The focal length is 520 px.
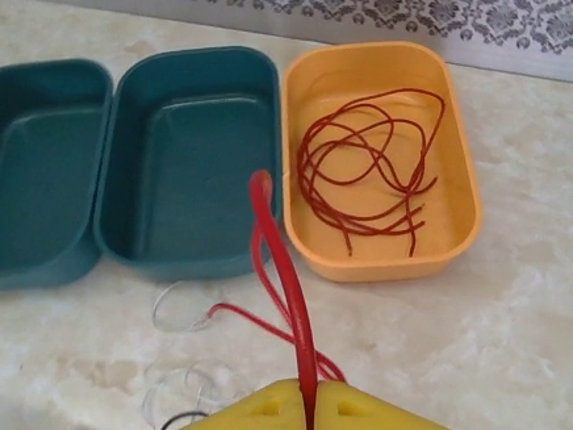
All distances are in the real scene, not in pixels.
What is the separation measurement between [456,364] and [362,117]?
0.882 feet

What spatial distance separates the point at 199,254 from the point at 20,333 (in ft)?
0.58

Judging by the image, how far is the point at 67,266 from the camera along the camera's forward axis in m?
0.46

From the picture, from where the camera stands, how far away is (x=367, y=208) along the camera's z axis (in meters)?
0.50

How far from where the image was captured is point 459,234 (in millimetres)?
454

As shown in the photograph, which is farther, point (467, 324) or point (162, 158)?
point (162, 158)

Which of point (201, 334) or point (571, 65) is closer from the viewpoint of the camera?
point (201, 334)

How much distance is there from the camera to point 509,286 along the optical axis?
0.45 metres

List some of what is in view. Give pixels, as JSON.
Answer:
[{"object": "red strand", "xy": [283, 275]}]

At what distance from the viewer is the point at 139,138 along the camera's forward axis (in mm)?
553

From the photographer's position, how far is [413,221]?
48.8cm

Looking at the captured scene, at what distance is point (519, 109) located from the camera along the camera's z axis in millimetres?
546

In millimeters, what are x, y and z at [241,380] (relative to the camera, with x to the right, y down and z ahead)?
(-38, 139, 437)

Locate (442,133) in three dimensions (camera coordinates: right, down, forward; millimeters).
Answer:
(153, -80, 502)

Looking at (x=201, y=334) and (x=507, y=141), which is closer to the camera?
(x=201, y=334)

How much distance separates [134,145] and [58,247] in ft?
0.42

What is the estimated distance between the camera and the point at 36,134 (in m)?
0.59

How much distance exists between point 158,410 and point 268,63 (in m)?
0.34
